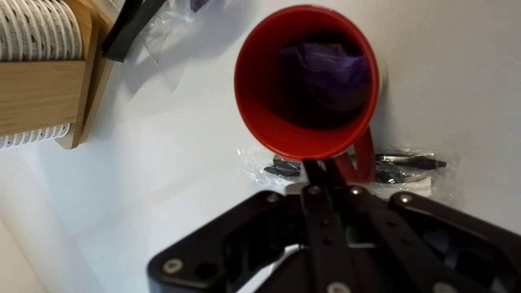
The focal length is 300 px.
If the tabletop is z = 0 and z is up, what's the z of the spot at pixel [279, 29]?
0.096 m

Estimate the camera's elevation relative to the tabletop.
0.272 m

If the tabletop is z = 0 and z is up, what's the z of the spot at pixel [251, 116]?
0.105 m

